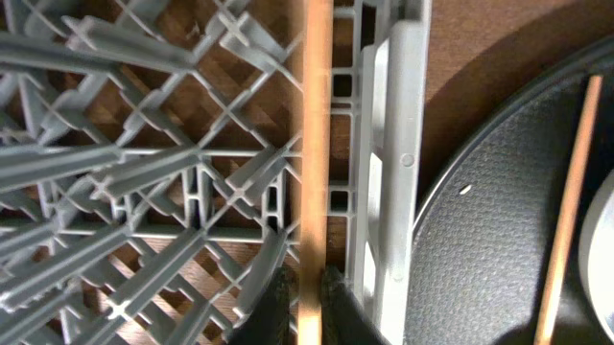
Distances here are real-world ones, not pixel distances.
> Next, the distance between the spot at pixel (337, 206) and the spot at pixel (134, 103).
0.133 m
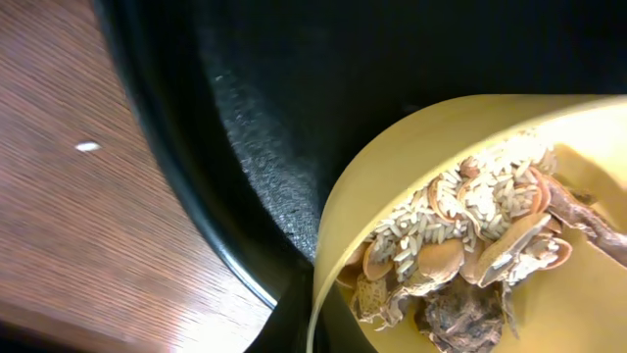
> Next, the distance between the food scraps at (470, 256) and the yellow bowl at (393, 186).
0.058 m
